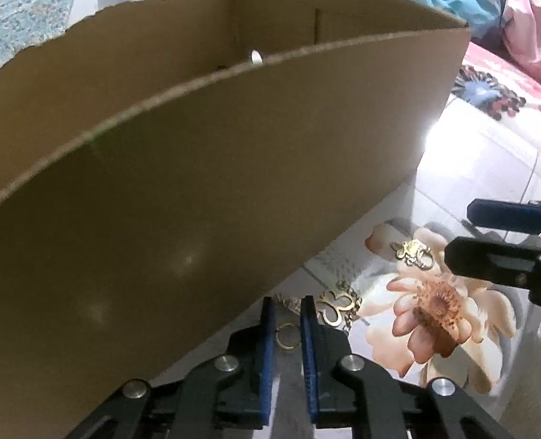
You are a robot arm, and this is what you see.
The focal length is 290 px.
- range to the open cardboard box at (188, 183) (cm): 5.5
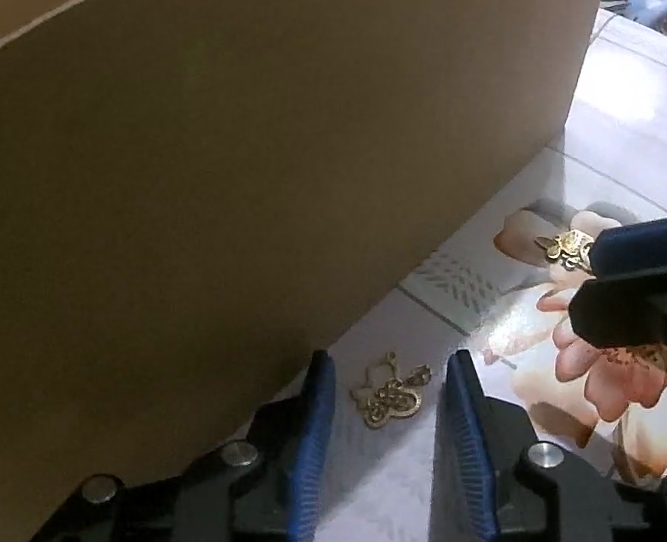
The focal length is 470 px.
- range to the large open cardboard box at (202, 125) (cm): 5.7
